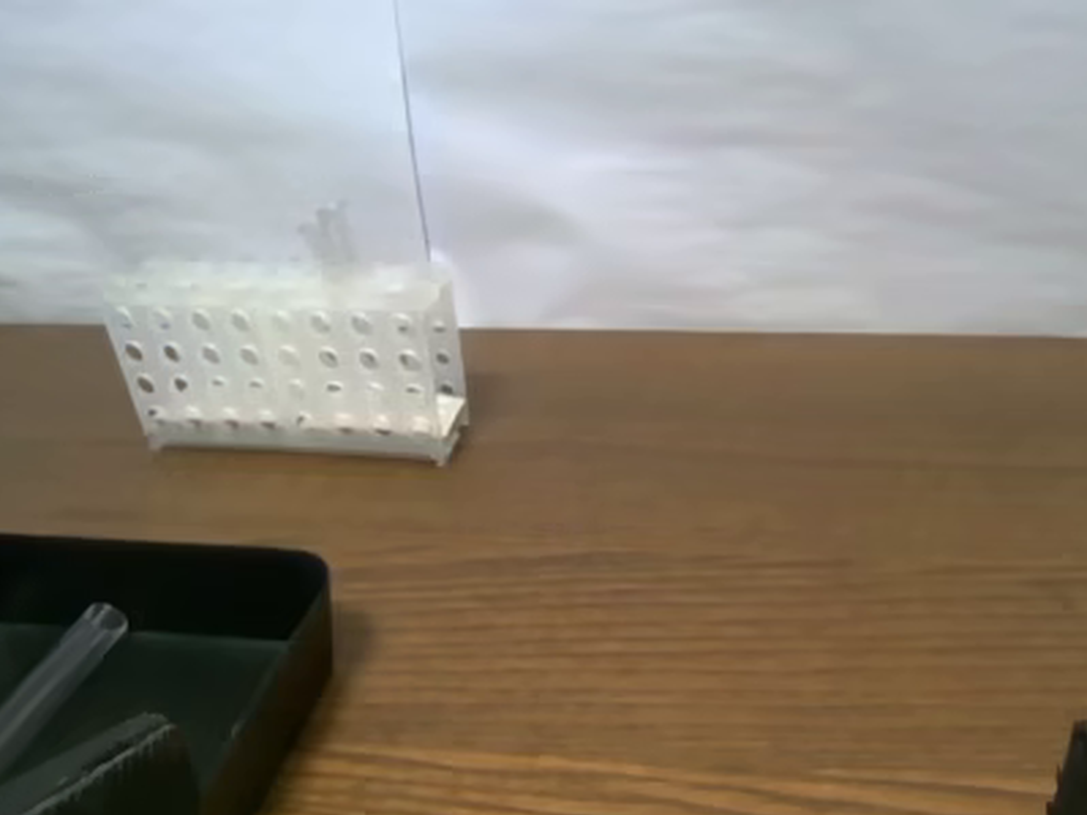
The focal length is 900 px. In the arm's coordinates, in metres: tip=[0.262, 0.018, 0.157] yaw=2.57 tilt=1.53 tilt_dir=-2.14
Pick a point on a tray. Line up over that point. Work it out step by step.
Tray: pixel (279, 682)
Spot straight below the gripper: below the picture
Gap right in the picture: about -0.119 m
Gap up in the picture: about 0.150 m
Picture right, in the arm's axes = (cos(yaw), sin(yaw)) = (cos(2.57), sin(2.57)) = (-0.841, 0.541)
Picture up, in the arm's axes = (-sin(yaw), cos(yaw)) = (-0.541, -0.841)
Move = gap right * picture right + gap up * picture up = -0.119 * (-0.841, 0.541) + 0.150 * (-0.541, -0.841) = (0.019, -0.191) m
Target = tip + move = (0.262, 0.018) + (0.019, -0.191) = (0.281, -0.173) m
Length of the move = sqrt(0.019^2 + (-0.191)^2) = 0.192 m
Already lined up (within 0.02 m)? 0.192 >= 0.02, so no
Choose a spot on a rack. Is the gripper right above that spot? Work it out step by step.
Rack: pixel (287, 355)
Spot straight below the gripper: below the picture
Gap right in the picture: about -0.182 m
Gap up in the picture: about 0.361 m
Picture right, in the arm's axes = (cos(yaw), sin(yaw)) = (cos(2.57), sin(2.57)) = (-0.841, 0.541)
Picture up, in the arm's axes = (-sin(yaw), cos(yaw)) = (-0.541, -0.841)
Move = gap right * picture right + gap up * picture up = -0.182 * (-0.841, 0.541) + 0.361 * (-0.541, -0.841) = (-0.042, -0.402) m
Target = tip + move = (0.262, 0.018) + (-0.042, -0.402) = (0.220, -0.384) m
Length of the move = sqrt((-0.042)^2 + (-0.402)^2) = 0.404 m
Lined up (within 0.02 m)? 0.404 >= 0.02, so no
